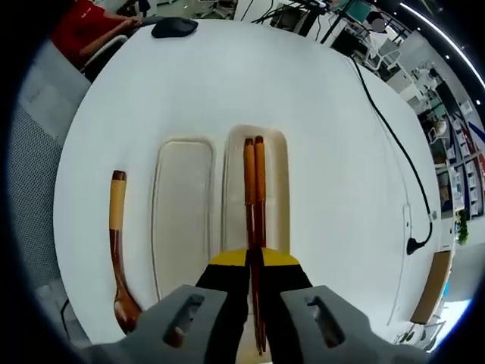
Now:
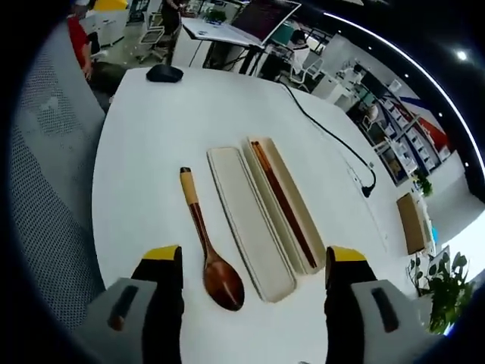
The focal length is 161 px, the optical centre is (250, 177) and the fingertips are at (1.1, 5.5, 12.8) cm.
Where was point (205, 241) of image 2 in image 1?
[118, 280]
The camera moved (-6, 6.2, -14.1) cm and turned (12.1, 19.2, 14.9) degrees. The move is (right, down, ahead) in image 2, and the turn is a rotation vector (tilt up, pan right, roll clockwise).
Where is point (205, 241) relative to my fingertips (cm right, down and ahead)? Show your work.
Same point in image 1: (118, 280)
Lens distortion: too large to triangulate
Estimated depth ~ 16.6 cm
Right of the camera ~ -5.1 cm
Down from the camera ~ 7.2 cm
Offset = (right, down, depth) - fingertips = (-5.1, 7.2, 16.6) - (1.1, 5.5, 12.8) = (-6.2, 1.7, 3.8) cm
Would the fingertips close on that exact spot? no
